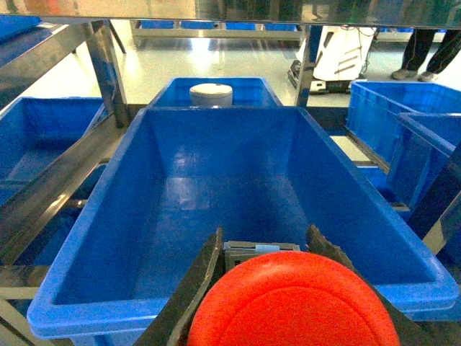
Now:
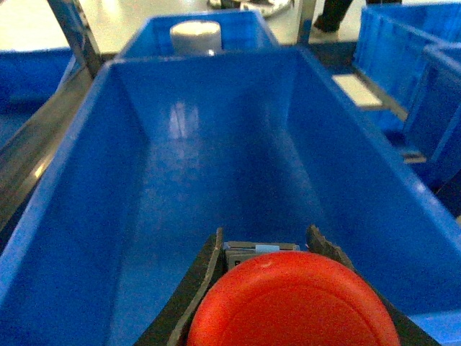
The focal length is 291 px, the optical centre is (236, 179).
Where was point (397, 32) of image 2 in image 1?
[380, 102]
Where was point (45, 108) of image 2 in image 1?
[78, 144]
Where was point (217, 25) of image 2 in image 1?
[230, 88]
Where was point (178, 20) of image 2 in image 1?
[196, 82]
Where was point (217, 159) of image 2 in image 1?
[225, 194]
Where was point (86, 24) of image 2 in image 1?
[120, 80]
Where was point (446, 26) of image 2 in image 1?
[423, 101]
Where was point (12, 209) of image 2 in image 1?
[41, 225]
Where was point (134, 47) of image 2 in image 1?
[160, 100]
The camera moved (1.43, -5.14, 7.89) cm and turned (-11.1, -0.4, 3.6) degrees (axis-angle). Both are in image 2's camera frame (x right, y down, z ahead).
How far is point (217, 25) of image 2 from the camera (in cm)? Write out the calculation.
In image 1: (230, 88)
Lens distortion: small
With the camera's turn undone = (230, 88) rotated by (11.1, 0.4, -3.6) degrees = (224, 22)
Parallax in x = 224 - 217 = 7 px, too small to triangulate
Depth by eye ≈ 84.0 cm
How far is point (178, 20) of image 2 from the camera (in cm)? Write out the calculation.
In image 1: (196, 82)
Lens distortion: small
With the camera's turn undone = (196, 82) rotated by (11.1, 0.4, -3.6) degrees = (186, 17)
Parallax in x = 186 - 178 = 8 px, too small to triangulate
Depth by eye ≈ 87.2 cm
